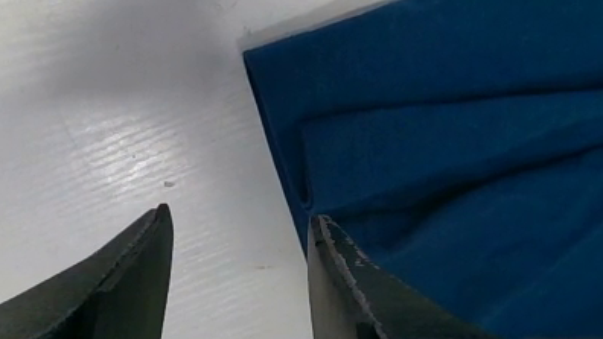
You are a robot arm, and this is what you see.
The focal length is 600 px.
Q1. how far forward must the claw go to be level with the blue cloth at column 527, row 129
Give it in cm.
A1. 8.7 cm.

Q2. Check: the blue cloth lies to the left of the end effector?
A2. No.

